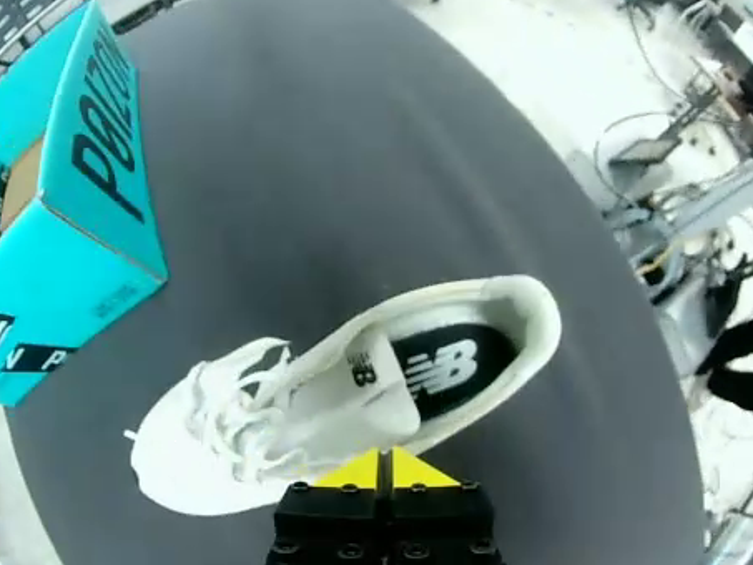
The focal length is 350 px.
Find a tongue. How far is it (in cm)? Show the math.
Pixel: (356, 407)
Opposite edges: (287, 432), (404, 378)
Size in the image = √((404 - 287)² + (432 - 378)²) = 129 px
Physical size ≈ 5.8 cm
Depth = focal length × physical size / size in the image = 350 × 5.8 / 129 = 15.7 cm
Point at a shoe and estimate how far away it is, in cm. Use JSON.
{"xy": [260, 419], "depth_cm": 15.6}
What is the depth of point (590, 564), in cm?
22.7
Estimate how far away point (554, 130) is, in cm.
126.4
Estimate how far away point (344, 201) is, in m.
0.28
